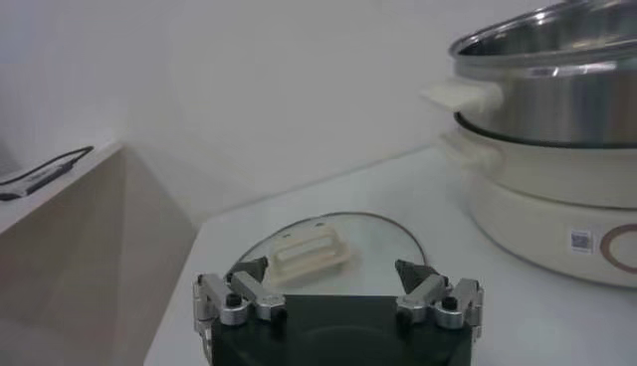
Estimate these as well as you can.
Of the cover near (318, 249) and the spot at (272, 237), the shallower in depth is the cover near (318, 249).
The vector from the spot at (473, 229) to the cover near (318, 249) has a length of 20.0 centimetres.
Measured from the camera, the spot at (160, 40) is 54.3 centimetres away.
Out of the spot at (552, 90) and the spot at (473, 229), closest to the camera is the spot at (552, 90).
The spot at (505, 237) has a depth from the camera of 36.0 centimetres.
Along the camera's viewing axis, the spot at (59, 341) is 78.4 centimetres out.
